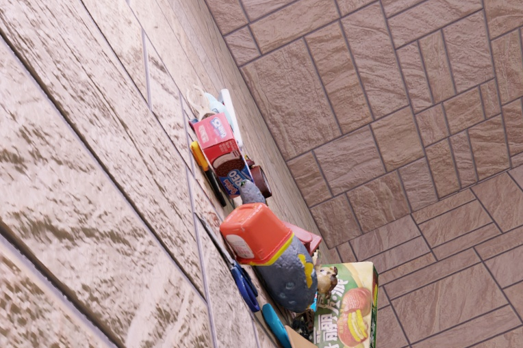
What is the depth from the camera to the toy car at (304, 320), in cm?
128.2
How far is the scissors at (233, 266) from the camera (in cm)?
90.6
